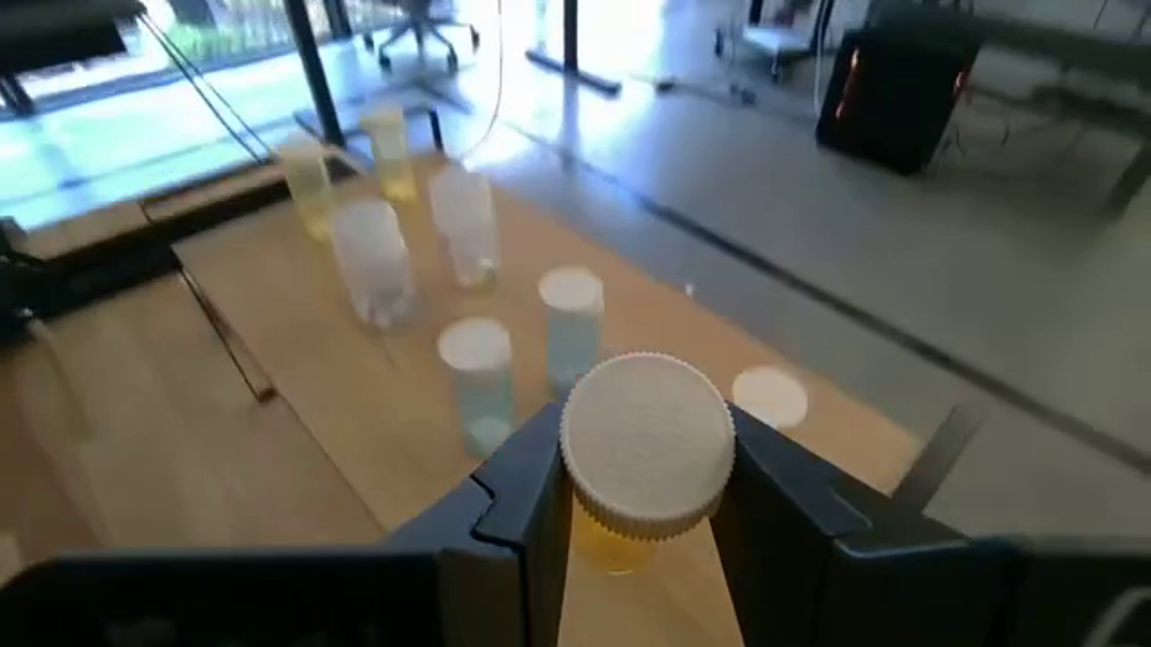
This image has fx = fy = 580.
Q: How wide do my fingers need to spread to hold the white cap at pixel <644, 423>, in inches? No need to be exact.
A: around 1 inch
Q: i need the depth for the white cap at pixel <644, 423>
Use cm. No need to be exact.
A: around 9 centimeters
